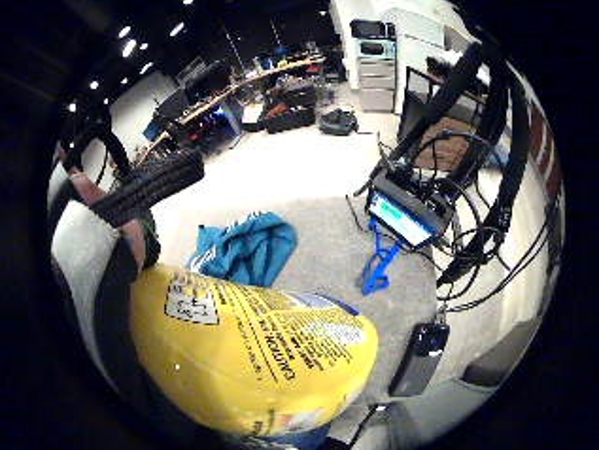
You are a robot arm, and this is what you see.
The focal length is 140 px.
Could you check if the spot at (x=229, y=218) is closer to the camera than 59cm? yes
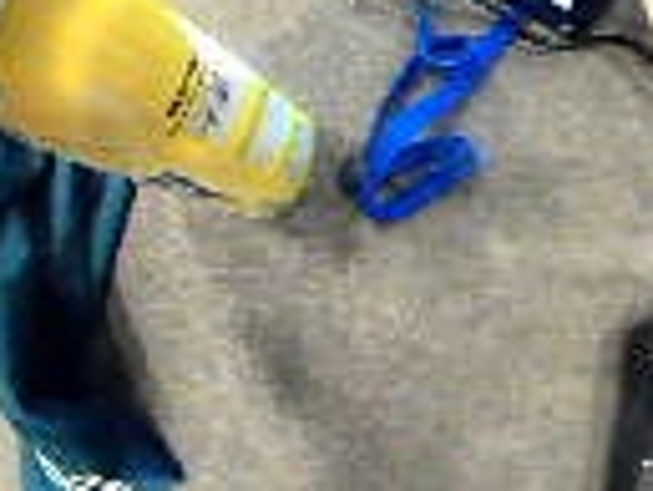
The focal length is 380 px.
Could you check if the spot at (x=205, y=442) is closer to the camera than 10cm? no
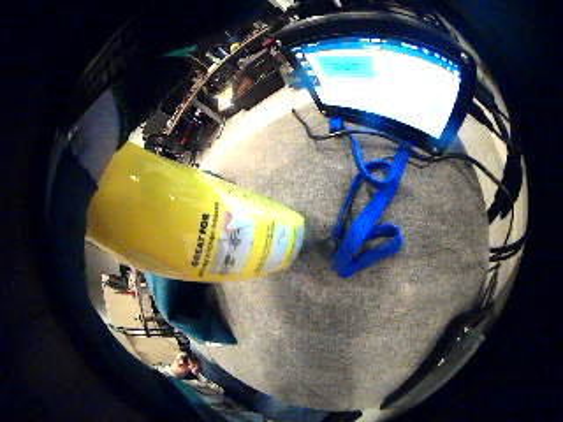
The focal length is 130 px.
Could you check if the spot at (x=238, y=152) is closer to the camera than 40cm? yes
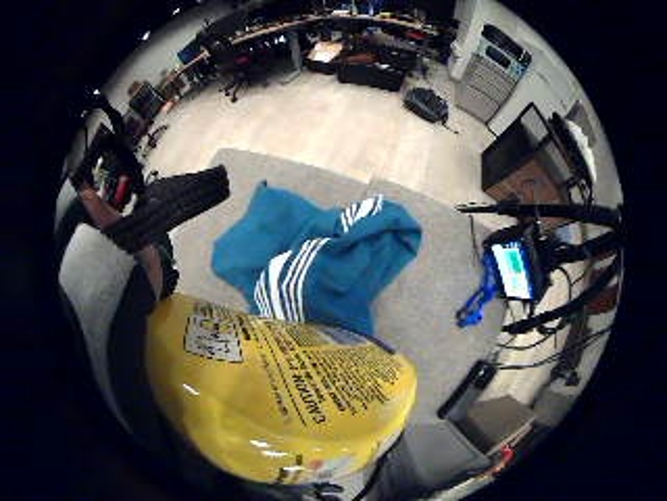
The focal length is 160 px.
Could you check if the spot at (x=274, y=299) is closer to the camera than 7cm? no
